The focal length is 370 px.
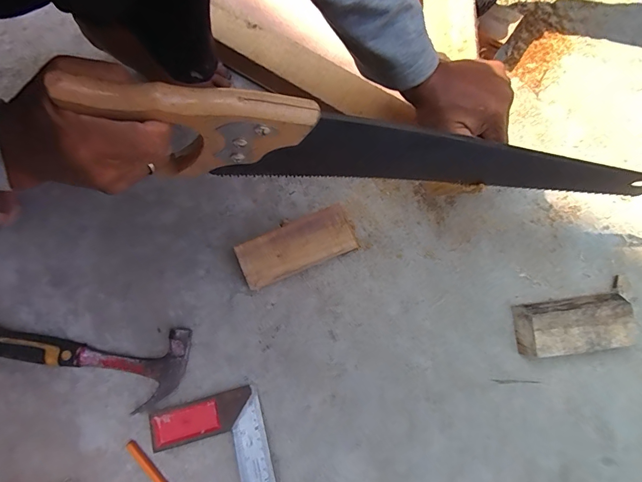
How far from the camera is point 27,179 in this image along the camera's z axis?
0.27 m

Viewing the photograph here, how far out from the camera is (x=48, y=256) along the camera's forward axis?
0.47 m

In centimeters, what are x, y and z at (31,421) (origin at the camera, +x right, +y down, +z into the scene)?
(-34.5, 21.4, 42.9)

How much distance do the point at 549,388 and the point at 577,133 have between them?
13.21 inches

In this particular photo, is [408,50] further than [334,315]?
No

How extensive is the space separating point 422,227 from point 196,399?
0.35m

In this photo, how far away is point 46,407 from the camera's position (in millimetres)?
429

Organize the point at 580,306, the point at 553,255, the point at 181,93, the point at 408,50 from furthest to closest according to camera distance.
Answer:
1. the point at 553,255
2. the point at 580,306
3. the point at 408,50
4. the point at 181,93

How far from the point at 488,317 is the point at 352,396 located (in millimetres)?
186

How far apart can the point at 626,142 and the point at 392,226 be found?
33.5 cm

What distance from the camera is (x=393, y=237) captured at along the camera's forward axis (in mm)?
469

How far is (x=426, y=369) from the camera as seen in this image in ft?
1.41

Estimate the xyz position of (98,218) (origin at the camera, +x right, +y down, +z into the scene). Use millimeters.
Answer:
(-299, -30, 487)

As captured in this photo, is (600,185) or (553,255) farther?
(553,255)

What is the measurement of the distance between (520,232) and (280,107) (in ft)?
1.20

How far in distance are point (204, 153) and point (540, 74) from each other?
0.50 meters

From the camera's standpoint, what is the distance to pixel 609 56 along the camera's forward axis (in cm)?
53.0

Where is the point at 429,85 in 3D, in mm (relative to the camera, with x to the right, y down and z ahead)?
(106, -152, 360)

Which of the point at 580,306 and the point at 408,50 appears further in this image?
the point at 580,306

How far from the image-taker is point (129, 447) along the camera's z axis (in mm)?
406

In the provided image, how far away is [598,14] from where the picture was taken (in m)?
0.56

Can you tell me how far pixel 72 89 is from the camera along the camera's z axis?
221mm

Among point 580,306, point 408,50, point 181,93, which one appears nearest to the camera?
point 181,93
